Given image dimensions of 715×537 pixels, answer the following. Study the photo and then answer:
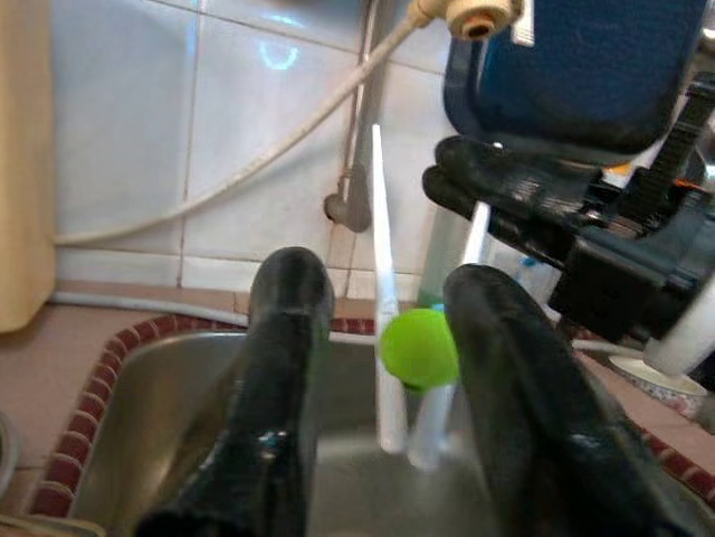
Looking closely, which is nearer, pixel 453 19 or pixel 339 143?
pixel 453 19

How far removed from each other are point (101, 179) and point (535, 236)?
411 mm

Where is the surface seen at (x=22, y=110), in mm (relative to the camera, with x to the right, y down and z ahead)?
(-213, -99, 278)

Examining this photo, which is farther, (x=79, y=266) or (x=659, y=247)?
(x=79, y=266)

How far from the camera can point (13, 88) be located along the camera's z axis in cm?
26.5

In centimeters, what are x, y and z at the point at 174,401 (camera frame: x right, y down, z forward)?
(-16.9, 12.0, 40.1)

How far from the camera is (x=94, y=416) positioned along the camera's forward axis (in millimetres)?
274

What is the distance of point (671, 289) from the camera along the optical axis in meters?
0.136

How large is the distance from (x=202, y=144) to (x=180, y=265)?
12.8cm

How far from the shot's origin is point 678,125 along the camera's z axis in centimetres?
13.7

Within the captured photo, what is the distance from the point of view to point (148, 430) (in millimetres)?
378

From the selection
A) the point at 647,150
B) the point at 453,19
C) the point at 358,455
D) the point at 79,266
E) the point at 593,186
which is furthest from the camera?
the point at 647,150

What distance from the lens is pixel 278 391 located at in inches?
2.42

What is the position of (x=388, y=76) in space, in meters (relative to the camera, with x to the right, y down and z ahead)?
(0.029, -0.212, 0.496)

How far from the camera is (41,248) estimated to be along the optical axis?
33.2 centimetres

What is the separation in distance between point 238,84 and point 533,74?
12.35 inches

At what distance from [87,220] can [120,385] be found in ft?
0.620

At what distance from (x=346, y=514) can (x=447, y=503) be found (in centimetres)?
10.8

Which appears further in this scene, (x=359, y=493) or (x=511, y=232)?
(x=359, y=493)

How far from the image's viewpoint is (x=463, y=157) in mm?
183

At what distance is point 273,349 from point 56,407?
10.74 inches

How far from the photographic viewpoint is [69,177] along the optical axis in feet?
1.365

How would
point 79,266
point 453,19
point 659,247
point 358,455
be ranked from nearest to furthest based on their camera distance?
point 659,247
point 453,19
point 79,266
point 358,455
